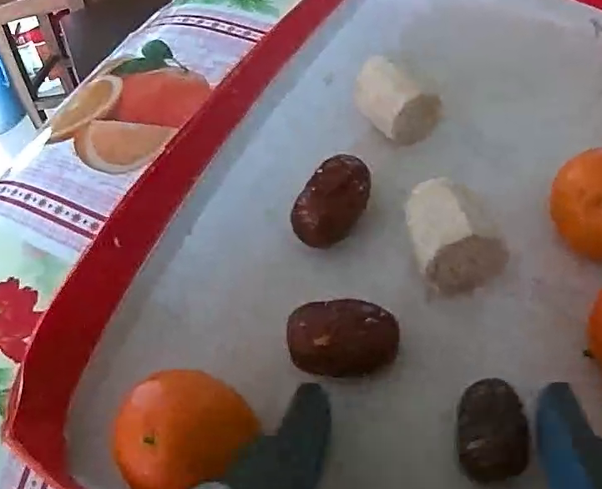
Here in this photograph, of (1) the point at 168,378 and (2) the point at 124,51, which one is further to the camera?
(2) the point at 124,51

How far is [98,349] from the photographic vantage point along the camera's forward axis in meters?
0.142

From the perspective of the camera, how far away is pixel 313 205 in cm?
14.9

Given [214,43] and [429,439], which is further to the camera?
[214,43]

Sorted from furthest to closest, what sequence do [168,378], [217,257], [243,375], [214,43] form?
[214,43]
[217,257]
[243,375]
[168,378]

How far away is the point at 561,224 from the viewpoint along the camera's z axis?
0.466ft

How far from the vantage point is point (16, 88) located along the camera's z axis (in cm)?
129.4

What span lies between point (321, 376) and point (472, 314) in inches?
1.87

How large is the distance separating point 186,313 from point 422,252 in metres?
0.072

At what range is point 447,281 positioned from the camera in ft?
0.458

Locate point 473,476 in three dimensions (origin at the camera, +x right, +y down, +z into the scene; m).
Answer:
(0.039, 0.057, 0.110)

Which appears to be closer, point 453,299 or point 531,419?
point 531,419

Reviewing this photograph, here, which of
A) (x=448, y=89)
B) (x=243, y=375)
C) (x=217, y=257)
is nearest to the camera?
(x=243, y=375)

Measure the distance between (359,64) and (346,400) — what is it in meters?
0.148

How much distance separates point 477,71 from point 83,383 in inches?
7.72

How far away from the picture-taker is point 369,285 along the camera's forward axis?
0.496 feet

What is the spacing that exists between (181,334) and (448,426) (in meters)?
0.080

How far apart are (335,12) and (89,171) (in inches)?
5.23

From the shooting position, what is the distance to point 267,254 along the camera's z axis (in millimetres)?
162

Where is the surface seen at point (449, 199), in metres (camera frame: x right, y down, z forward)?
(0.040, -0.013, 0.136)

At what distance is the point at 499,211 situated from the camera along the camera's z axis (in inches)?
6.39

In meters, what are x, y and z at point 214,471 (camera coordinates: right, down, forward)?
(-0.021, 0.048, 0.103)

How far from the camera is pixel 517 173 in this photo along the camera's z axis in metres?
0.172
